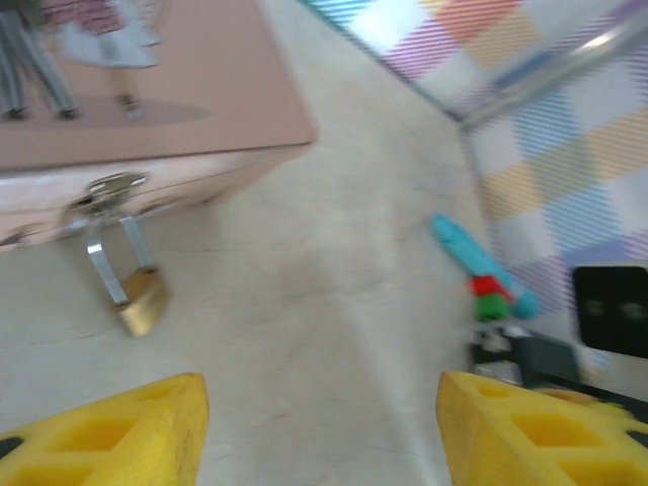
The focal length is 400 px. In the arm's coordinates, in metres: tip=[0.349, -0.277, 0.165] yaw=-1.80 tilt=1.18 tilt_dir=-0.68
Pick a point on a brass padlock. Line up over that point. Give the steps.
Brass padlock: pixel (140, 301)
Spot straight below the gripper: (90, 433)
Gap right in the image ≈ -0.003 m
Gap up in the image ≈ 0.057 m
Image right, in the arm's axes = (cos(yaw), sin(yaw)) = (cos(-1.80), sin(-1.80)) = (-0.227, -0.974)
Image up, in the arm's axes = (-sin(yaw), cos(yaw)) = (0.974, -0.227)
Move = gap right × image right + gap up × image up = -0.003 × (-0.227, -0.974) + 0.057 × (0.974, -0.227) = (0.056, -0.010) m
New position = tip + move = (0.349, -0.277) + (0.056, -0.010) = (0.405, -0.287) m
Distance to move = √(0.056² + (-0.010)²) = 0.057 m
Lined up to begin with (within 0.02 m)? 0.057 ≥ 0.02, so no
